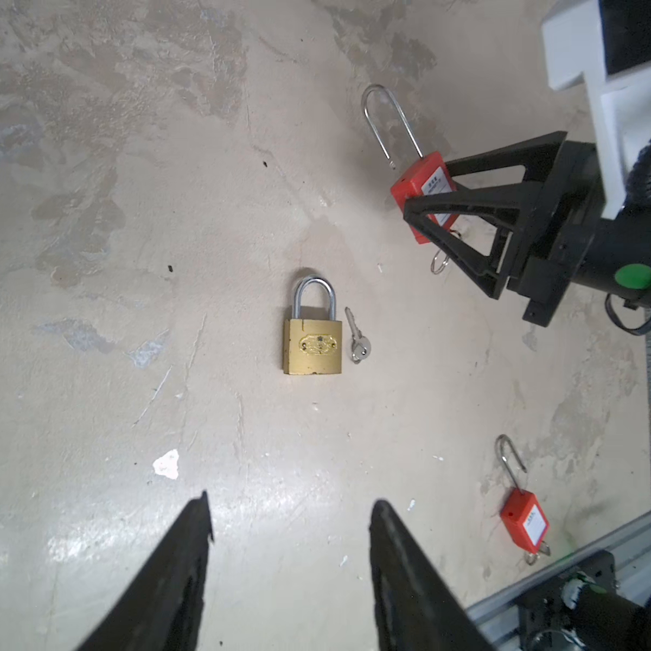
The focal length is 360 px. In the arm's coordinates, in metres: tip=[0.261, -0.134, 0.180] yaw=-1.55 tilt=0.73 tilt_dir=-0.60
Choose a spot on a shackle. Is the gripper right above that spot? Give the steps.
Shackle: pixel (308, 279)
Spot straight below the gripper: (169, 423)
Gap right in the picture: about 0.102 m
Gap up in the picture: about 0.098 m
Picture right, in the arm's axes = (cos(yaw), sin(yaw)) = (cos(-1.55), sin(-1.55)) = (0.021, -1.000)
Picture up, in the arm's axes = (-sin(yaw), cos(yaw)) = (1.000, 0.021)
Move = gap right * picture right + gap up * picture up = 0.102 * (0.021, -1.000) + 0.098 * (1.000, 0.021) = (0.100, -0.100) m
New position = tip + move = (0.261, -0.134) + (0.100, -0.100) = (0.361, -0.234) m
Length of the move = sqrt(0.100^2 + (-0.100)^2) = 0.141 m
Lined up (within 0.02 m)? 0.141 >= 0.02, so no
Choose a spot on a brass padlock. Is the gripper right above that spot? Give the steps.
Brass padlock: pixel (312, 337)
Spot straight below the gripper: (169, 423)
Gap right in the picture: about 0.099 m
Gap up in the picture: about 0.054 m
Picture right, in the arm's axes = (cos(yaw), sin(yaw)) = (cos(-1.55), sin(-1.55)) = (0.021, -1.000)
Picture up, in the arm's axes = (-sin(yaw), cos(yaw)) = (1.000, 0.021)
Move = gap right * picture right + gap up * picture up = 0.099 * (0.021, -1.000) + 0.054 * (1.000, 0.021) = (0.056, -0.098) m
New position = tip + move = (0.261, -0.134) + (0.056, -0.098) = (0.317, -0.232) m
Length of the move = sqrt(0.056^2 + (-0.098)^2) = 0.113 m
Lined up (within 0.02 m)? 0.113 >= 0.02, so no
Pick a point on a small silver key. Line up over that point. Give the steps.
Small silver key: pixel (359, 342)
Spot straight below the gripper: (169, 423)
Gap right in the picture: about 0.156 m
Gap up in the picture: about 0.052 m
Picture right, in the arm's axes = (cos(yaw), sin(yaw)) = (cos(-1.55), sin(-1.55)) = (0.021, -1.000)
Picture up, in the arm's axes = (-sin(yaw), cos(yaw)) = (1.000, 0.021)
Move = gap right * picture right + gap up * picture up = 0.156 * (0.021, -1.000) + 0.052 * (1.000, 0.021) = (0.055, -0.155) m
New position = tip + move = (0.261, -0.134) + (0.055, -0.155) = (0.316, -0.289) m
Length of the move = sqrt(0.055^2 + (-0.155)^2) = 0.164 m
Lined up to begin with (within 0.02 m)? 0.164 >= 0.02, so no
